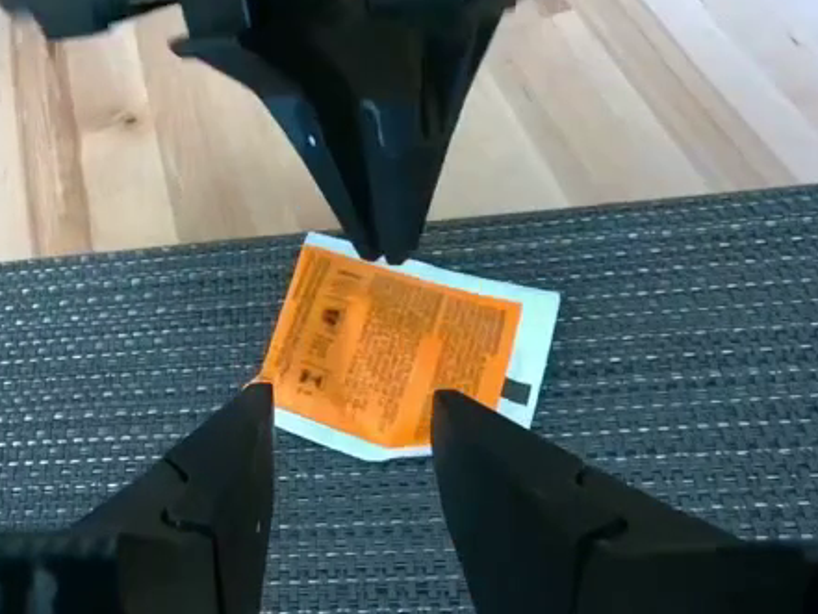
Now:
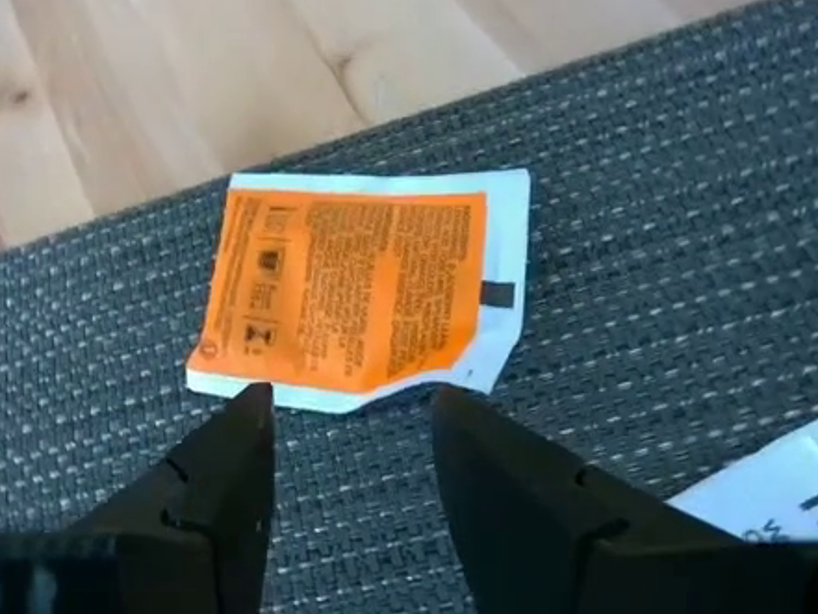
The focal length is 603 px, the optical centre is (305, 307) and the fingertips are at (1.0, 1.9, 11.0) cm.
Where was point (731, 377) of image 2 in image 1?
[696, 498]
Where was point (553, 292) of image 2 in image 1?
[562, 395]
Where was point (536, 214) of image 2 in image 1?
[560, 326]
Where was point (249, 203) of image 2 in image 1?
[320, 262]
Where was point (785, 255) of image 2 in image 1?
[758, 406]
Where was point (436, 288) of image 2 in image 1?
[467, 374]
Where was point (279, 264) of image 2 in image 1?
[339, 322]
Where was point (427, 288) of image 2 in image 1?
[460, 372]
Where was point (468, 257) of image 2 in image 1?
[498, 354]
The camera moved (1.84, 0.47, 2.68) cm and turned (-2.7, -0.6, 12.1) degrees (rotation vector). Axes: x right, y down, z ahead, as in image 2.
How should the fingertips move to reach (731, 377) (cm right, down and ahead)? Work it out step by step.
In image 1: (696, 498)
Lens distortion: small
Without the rotation = (696, 498) rotated by (2.7, 0.6, -12.1) degrees = (729, 383)
Disparity in y = 383 - 377 = 6 px, too small to triangulate
Depth ~ 13.1 cm
Right of the camera = (x - centre x) * depth / focal length = (731 - 305) * 13.1 / 603 = 9.3 cm
Down from the camera = (y - centre y) * depth / focal length = (377 - 307) * 13.1 / 603 = 1.5 cm
From the fingertips = (right, down, depth) - fingertips = (9.3, 1.5, 13.1) - (1.0, 1.9, 11.0) = (8.3, -0.4, 2.1) cm
Between the fingers? no
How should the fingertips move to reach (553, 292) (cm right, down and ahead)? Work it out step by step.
In image 1: (562, 395)
Lens distortion: small
Without the rotation = (562, 395) rotated by (2.7, 0.6, -12.1) degrees = (578, 310)
Disparity in x = 578 - 553 = 25 px
Pixels from centre = 578 - 305 = 273 px
Depth = (focal length * move right - pixels from centre * move ahead) / disparity = (603 * 1.84 - 273 * 2.68) / 25 = (1109.52 - 731.64) / 25 = 377.88 / 25 = 15.1 cm
Right of the camera = (x - centre x) * depth / focal length = (553 - 305) * 15.1 / 603 = 6.2 cm
Down from the camera = (y - centre y) * depth / focal length = (292 - 307) * 15.1 / 603 = -0.4 cm
From the fingertips = (right, down, depth) - fingertips = (6.2, -0.4, 15.1) - (1.0, 1.9, 11.0) = (5.2, -2.3, 4.1) cm
Between the fingers? no
